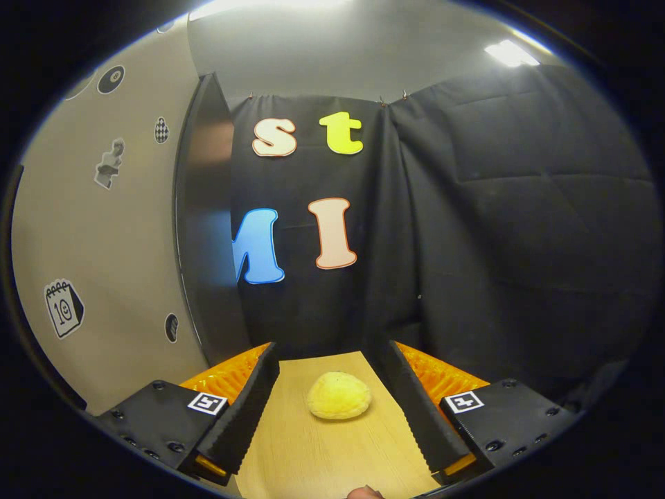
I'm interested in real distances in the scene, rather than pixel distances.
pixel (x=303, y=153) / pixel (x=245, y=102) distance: 47.9 centimeters.
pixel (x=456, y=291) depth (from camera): 66.7 centimeters.
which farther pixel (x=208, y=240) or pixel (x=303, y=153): Pixel (x=303, y=153).
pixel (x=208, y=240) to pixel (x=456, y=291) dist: 75.1 centimeters.
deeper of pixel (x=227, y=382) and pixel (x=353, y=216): Pixel (x=353, y=216).
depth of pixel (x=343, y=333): 80.8 centimeters.
